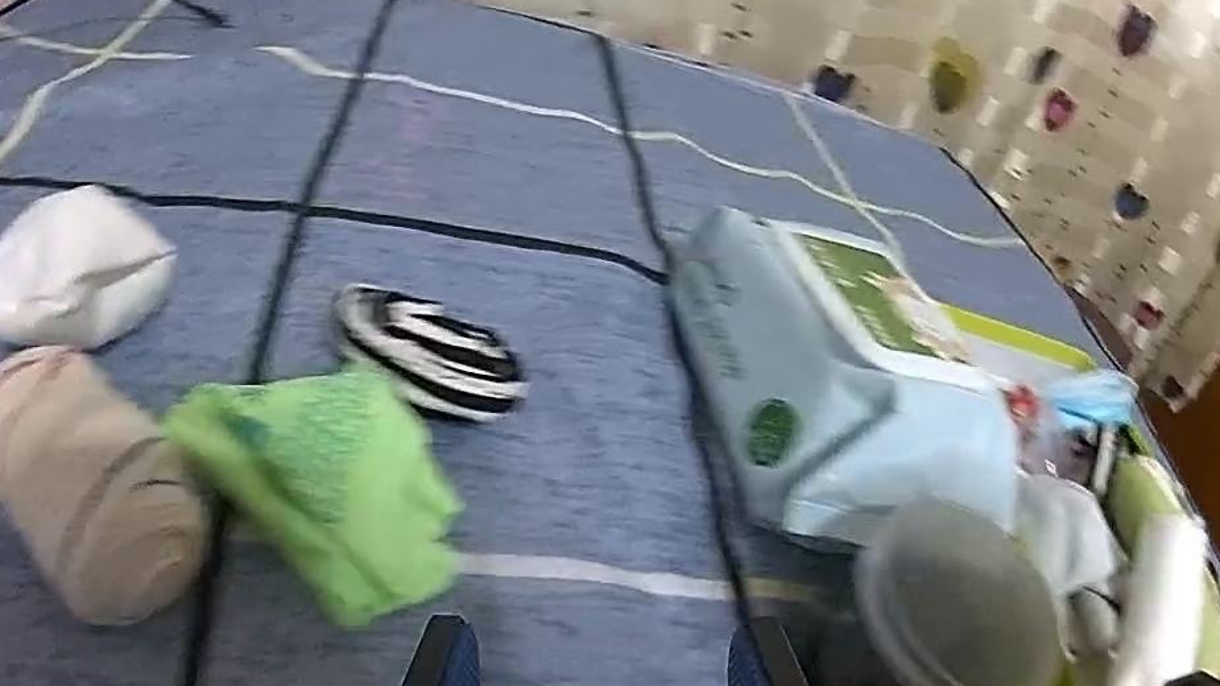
| the cloth at <334, 468> breadth | 3.1 inches |
